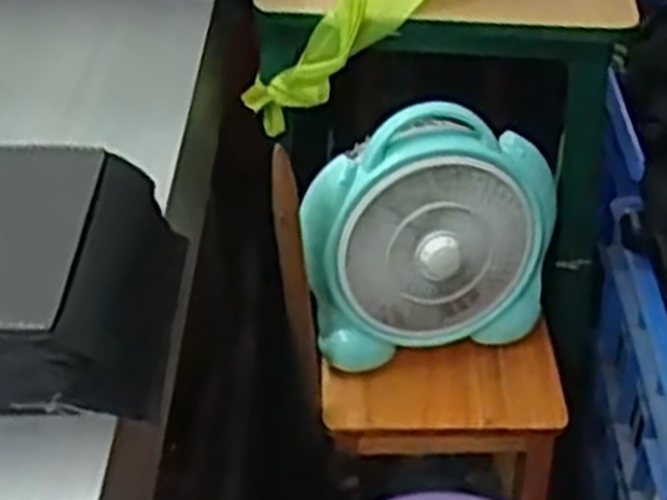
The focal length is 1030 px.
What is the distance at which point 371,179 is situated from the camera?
889 mm

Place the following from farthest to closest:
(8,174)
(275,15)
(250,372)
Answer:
(250,372) > (275,15) > (8,174)

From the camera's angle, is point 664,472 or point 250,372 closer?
point 664,472

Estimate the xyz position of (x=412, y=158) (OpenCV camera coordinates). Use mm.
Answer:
(69, -80, 887)

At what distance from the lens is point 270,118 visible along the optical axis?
0.960 m

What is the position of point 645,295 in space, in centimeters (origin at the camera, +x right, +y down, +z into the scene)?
(29.5, 4.3, 97.1)

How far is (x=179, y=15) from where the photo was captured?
887 mm

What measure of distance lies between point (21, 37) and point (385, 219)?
1.130 ft

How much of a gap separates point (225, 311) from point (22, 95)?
36.5cm

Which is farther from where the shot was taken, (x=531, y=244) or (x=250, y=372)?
(x=250, y=372)

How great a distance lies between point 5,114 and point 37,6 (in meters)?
0.112

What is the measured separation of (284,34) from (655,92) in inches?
22.67

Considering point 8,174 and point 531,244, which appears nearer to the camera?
point 8,174

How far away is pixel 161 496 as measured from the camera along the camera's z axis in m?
0.965

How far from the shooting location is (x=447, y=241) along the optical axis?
2.970ft

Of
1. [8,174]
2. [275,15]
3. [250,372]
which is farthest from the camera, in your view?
[250,372]

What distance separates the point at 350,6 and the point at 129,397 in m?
0.416

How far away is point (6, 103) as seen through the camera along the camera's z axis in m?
0.805

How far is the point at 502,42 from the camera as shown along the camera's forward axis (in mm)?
878

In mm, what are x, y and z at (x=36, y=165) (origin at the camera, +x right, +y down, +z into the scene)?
(-175, -50, 610)

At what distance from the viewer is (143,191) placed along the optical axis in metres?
0.636

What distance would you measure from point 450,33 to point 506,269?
224 millimetres

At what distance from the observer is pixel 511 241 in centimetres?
92.8
